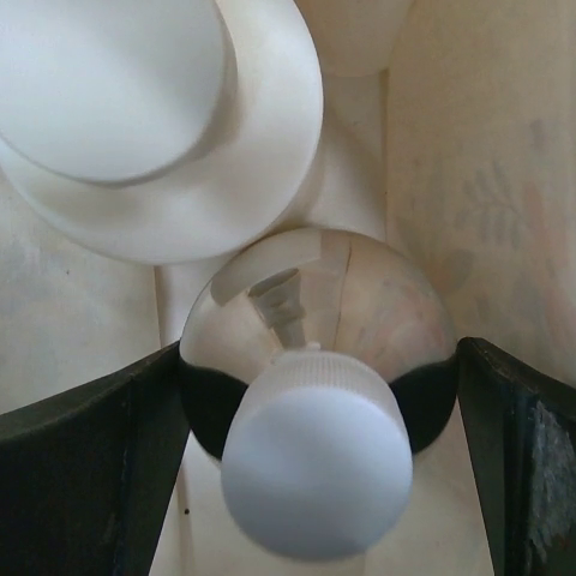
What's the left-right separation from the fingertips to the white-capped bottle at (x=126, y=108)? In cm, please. 2.8 left
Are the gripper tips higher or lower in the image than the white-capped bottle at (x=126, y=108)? lower
